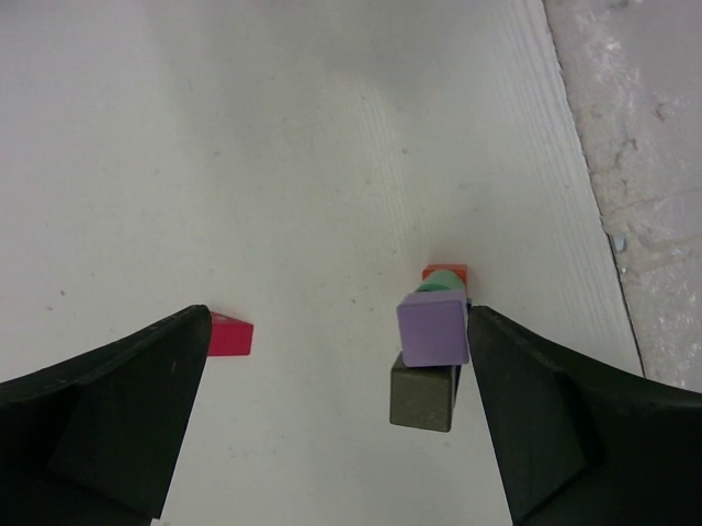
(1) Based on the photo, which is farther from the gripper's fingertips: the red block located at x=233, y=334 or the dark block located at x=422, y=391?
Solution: the red block
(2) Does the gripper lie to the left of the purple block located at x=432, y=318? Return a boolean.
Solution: true
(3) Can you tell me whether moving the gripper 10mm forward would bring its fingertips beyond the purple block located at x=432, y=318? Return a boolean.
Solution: false
